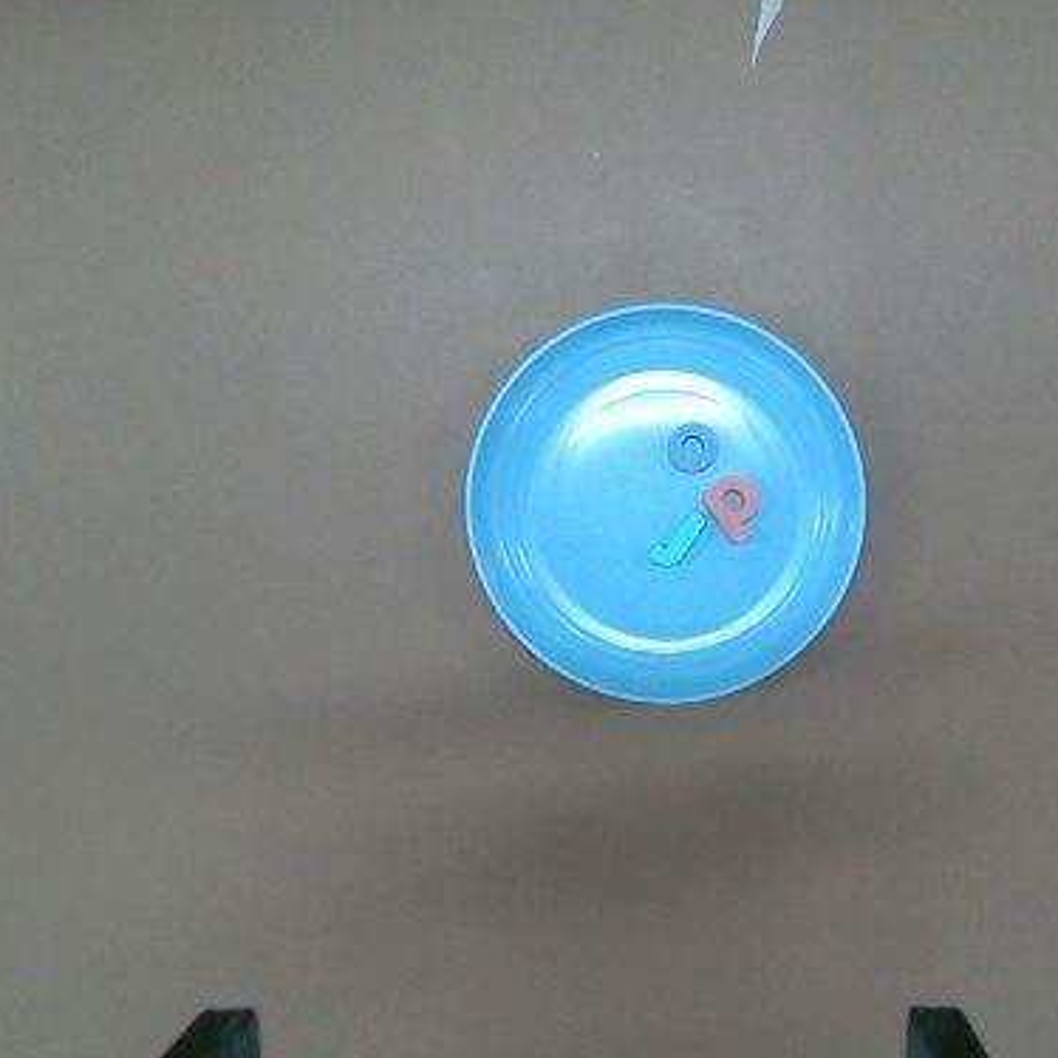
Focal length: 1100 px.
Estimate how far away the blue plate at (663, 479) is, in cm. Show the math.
Real size ≈ 19.7 cm
Opposite edges: (666, 304), (666, 702)
Apparent size = 702 - 304 = 398 px
Depth = focal length × real size / apparent size = 1100 × 19.7 / 398 = 54.4 cm
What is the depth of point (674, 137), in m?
0.539
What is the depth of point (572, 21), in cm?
53.0
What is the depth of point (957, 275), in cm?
54.9
